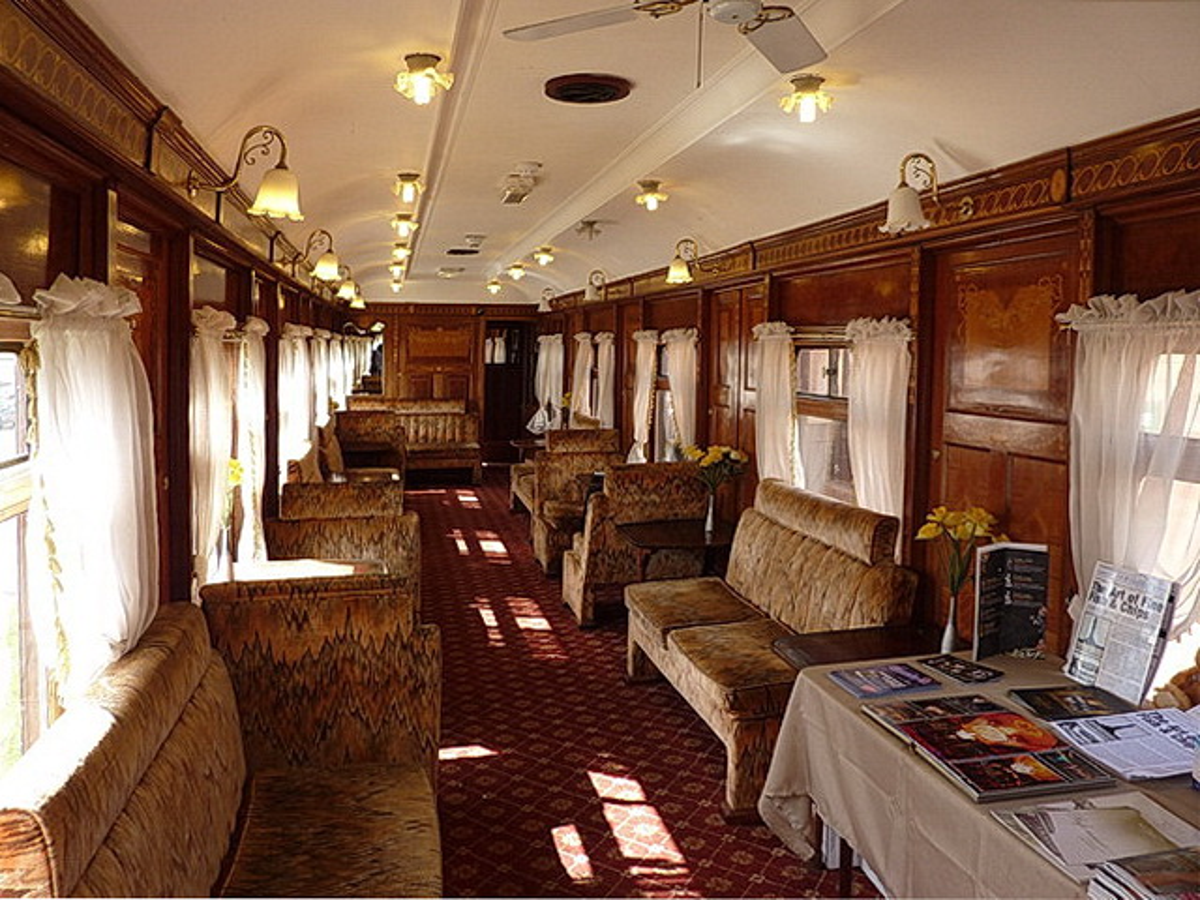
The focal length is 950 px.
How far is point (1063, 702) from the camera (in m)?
2.732
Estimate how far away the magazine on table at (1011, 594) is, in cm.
310.7
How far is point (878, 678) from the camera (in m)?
2.910
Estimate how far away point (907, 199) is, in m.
3.717
